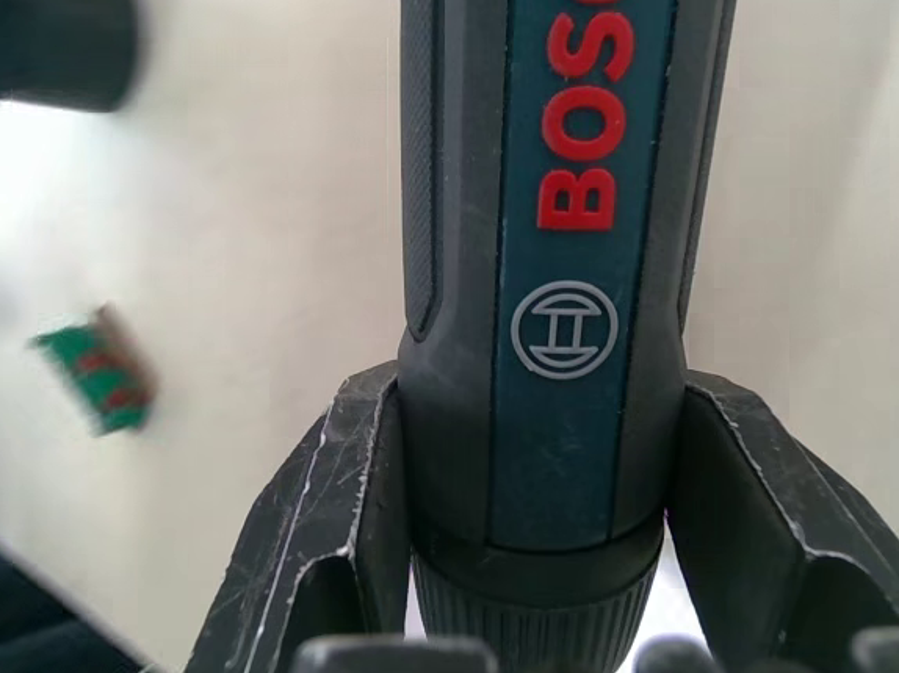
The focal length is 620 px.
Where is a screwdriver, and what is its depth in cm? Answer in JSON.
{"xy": [567, 174], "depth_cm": 6.1}
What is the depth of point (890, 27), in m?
0.100
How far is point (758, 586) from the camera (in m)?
0.063
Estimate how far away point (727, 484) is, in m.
0.069
